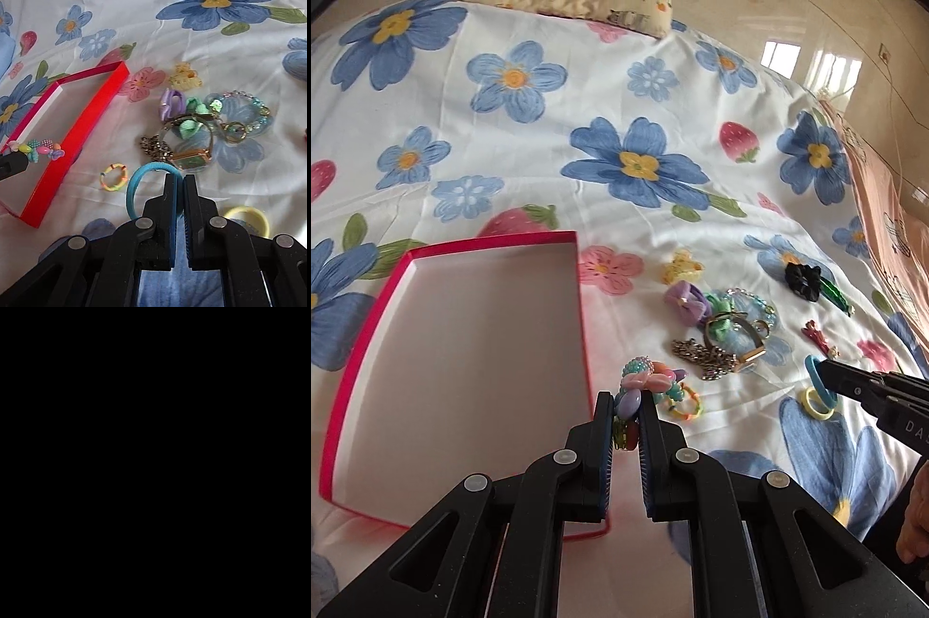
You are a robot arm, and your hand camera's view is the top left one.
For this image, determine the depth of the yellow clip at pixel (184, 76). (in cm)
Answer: Roughly 27.6 cm.
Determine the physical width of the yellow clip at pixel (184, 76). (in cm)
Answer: About 3.9 cm across.
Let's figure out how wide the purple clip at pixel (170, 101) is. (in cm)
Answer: Maybe 3.1 cm.
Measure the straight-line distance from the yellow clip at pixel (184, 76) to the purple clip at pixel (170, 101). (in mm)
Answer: Just about 40 mm.
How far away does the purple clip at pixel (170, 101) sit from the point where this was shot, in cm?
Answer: About 26.4 cm from the camera.
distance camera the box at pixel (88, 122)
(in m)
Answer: That's 0.278 m.
